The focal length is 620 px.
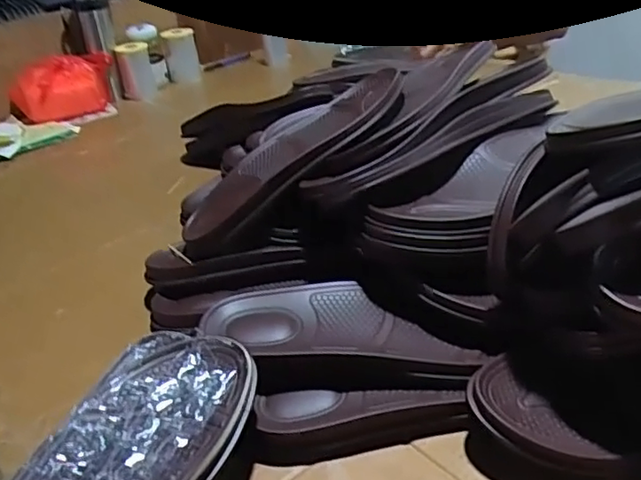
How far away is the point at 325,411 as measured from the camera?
44.2 cm

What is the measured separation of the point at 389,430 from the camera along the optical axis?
42.8cm

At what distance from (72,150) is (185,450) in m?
0.801

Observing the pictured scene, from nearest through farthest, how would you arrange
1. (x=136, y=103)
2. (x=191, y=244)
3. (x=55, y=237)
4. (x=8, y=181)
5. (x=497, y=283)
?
1. (x=497, y=283)
2. (x=191, y=244)
3. (x=55, y=237)
4. (x=8, y=181)
5. (x=136, y=103)

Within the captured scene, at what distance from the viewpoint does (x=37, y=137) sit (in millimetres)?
1095

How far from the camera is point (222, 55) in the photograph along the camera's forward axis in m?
1.474

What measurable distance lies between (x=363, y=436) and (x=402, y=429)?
0.089 feet

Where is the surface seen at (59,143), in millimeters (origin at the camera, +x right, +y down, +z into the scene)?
(-450, -166, 1066)

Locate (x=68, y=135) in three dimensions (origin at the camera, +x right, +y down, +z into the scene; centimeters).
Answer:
(-45.2, -18.8, 110.8)

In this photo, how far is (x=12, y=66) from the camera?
123.9 cm

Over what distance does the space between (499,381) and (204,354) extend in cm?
19.8

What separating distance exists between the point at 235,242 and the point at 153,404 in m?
0.224

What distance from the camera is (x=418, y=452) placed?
41.8cm

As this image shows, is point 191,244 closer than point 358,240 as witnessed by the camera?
No

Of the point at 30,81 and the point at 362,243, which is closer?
the point at 362,243

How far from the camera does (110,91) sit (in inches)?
49.16

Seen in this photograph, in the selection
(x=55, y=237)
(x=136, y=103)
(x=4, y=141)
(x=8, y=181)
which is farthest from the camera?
(x=136, y=103)

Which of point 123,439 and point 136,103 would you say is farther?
point 136,103

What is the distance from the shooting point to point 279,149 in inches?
24.02

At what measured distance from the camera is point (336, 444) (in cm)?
42.7

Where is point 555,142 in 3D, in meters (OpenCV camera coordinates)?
(0.156, -0.065, 0.420)

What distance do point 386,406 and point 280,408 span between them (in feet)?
0.247
